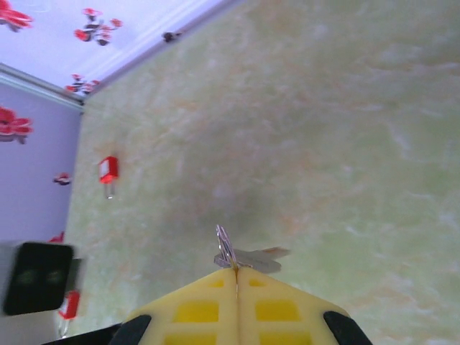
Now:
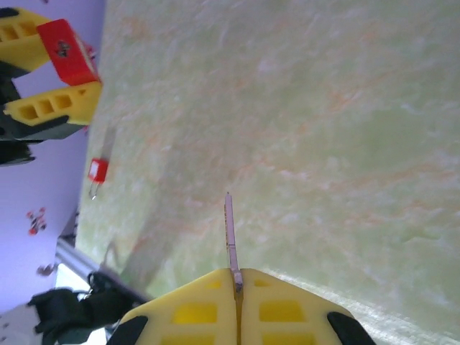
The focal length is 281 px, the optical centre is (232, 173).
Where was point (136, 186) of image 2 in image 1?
[109, 321]
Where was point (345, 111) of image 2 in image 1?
[297, 235]
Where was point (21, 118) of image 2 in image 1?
out of view
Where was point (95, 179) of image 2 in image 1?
[66, 315]
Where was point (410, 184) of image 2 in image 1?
[373, 310]
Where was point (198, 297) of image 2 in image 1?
on the gripper
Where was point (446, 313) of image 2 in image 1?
out of view
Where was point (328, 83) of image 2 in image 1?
[277, 207]
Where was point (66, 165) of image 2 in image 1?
hidden
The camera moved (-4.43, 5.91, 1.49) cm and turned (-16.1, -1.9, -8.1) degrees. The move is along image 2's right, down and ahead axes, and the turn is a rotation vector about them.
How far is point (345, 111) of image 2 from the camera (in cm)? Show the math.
Match in image 1: (297, 235)
Lens distortion: small
Without the rotation = (297, 235) rotated by (16.1, 1.9, 8.1) degrees = (301, 164)
Shift in y = 164 − 111 = 53 px
Pixels from centre = 164 − 173 = -9 px
Depth = (focal length × move down − pixels from centre × move ahead) / shift = (281 × 5.91 − (-9) × 1.49) / 53 = (1660.71 − (-13.41)) / 53 = 1674.12 / 53 = 31.6 cm
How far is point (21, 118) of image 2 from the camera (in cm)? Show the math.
Match in image 1: out of view, so can't triangulate
Estimated depth ≈ 19.4 cm
